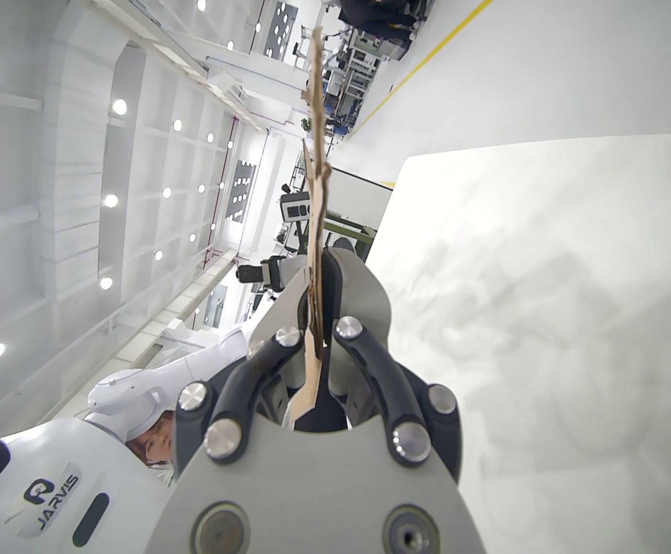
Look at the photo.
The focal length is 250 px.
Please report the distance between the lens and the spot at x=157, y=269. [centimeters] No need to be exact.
approximately 557 cm

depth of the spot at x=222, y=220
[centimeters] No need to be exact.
approximately 674 cm

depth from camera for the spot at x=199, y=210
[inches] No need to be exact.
approximately 251 in

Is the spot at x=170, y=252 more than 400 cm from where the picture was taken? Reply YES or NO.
YES

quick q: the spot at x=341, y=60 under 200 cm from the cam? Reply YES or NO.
NO

